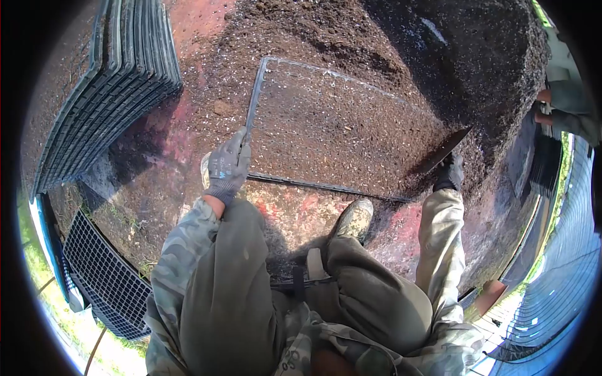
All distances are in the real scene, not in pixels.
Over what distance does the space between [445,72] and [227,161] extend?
24.97 inches

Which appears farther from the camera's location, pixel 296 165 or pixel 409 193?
pixel 409 193

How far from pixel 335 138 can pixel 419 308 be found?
368 millimetres

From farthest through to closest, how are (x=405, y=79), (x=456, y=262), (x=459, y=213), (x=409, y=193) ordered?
(x=409, y=193) > (x=405, y=79) > (x=459, y=213) > (x=456, y=262)

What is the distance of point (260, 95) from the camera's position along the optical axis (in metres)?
0.362

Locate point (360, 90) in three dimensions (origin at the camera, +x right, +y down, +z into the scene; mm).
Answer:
(111, -229, 393)

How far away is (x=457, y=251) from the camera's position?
26.7cm

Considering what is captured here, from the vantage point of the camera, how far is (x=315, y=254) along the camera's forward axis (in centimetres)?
49.6

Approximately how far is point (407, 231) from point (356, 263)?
0.409 meters

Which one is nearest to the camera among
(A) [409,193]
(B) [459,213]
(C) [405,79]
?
(B) [459,213]

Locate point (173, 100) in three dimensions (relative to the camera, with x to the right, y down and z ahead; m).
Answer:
(-0.345, -0.222, 0.349)

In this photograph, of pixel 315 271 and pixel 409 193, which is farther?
pixel 409 193

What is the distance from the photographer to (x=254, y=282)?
0.192m

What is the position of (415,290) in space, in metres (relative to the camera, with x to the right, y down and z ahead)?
(0.140, 0.138, 0.209)

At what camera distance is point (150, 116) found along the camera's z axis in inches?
13.42

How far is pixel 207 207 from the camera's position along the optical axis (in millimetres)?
317

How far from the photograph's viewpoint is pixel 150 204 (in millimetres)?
422

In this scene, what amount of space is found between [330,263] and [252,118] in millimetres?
387

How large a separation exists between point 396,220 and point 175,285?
2.081 feet

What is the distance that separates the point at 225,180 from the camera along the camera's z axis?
1.154ft

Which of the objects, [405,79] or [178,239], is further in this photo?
[405,79]

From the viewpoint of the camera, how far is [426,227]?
36.8 centimetres

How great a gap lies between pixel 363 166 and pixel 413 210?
1.005 ft
